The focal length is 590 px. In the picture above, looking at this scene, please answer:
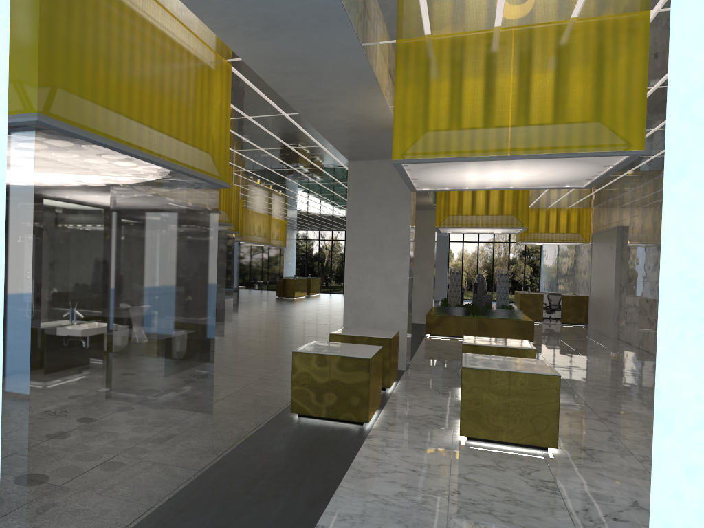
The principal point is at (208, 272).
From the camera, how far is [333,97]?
31.6 ft

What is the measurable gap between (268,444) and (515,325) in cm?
1637

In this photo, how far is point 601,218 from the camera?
27386mm

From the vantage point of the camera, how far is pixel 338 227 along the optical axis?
50.7 m

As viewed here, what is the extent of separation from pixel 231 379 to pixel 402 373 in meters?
4.50

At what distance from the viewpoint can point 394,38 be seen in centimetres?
845

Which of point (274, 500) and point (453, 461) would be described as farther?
point (453, 461)

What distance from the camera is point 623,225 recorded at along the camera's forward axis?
23542 millimetres

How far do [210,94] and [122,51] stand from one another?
2.59 meters

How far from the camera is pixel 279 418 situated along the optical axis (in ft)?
32.4

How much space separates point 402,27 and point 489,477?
604 cm

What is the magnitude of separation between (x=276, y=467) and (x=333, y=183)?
57.5 ft

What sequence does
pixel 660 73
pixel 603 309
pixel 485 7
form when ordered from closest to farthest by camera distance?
pixel 485 7 → pixel 660 73 → pixel 603 309

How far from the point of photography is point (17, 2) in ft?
18.3

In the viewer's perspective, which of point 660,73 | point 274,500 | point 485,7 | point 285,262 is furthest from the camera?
point 285,262

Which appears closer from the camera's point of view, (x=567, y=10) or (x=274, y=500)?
(x=274, y=500)

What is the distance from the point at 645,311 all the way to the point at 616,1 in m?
17.2

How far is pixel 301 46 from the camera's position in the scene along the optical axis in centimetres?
744

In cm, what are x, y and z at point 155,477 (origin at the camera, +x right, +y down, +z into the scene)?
(-65, 244, 701)

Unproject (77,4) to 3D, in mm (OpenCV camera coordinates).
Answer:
(-1340, -2744, 5997)

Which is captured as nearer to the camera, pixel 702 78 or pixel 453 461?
pixel 702 78

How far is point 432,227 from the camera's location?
2752 centimetres

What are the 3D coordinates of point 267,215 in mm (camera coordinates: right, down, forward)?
(3932, -3855, 39398)
